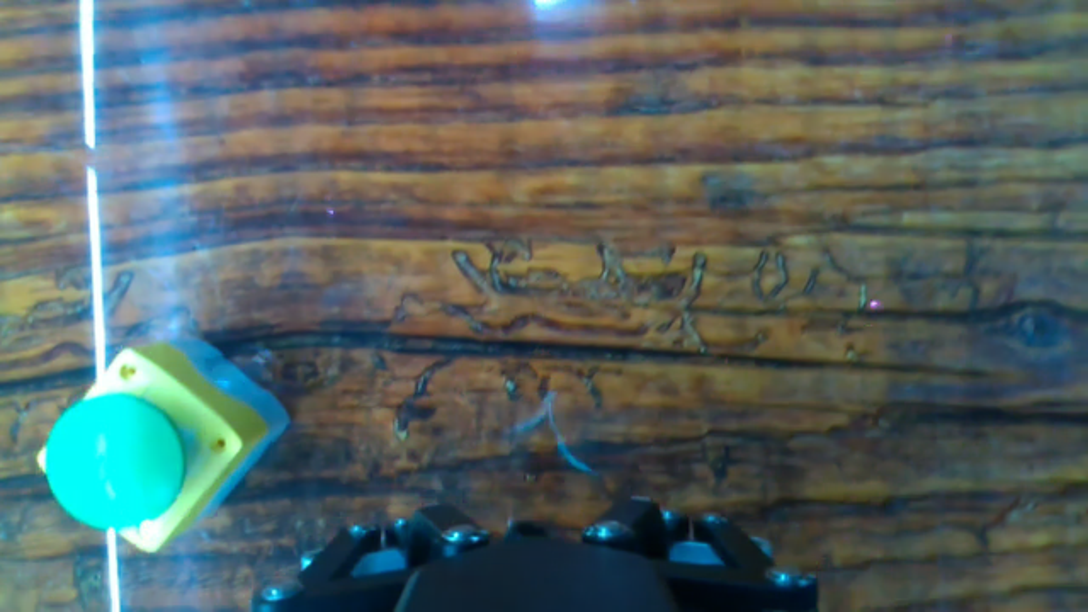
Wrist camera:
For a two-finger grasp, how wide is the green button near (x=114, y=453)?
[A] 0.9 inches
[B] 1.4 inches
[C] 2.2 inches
[C] 2.2 inches
